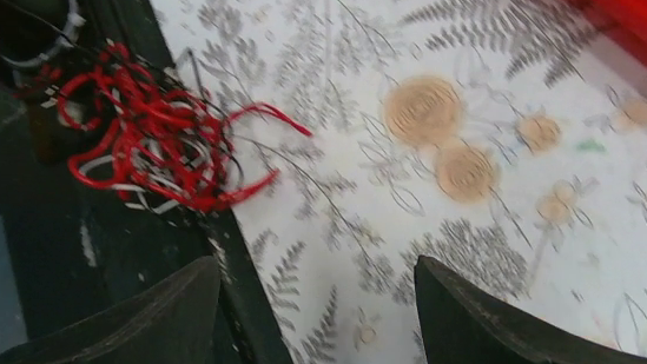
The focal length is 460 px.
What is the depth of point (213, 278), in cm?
14.6
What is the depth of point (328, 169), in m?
0.245
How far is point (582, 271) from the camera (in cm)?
19.8
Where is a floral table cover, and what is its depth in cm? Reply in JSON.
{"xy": [490, 139], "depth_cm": 22.5}
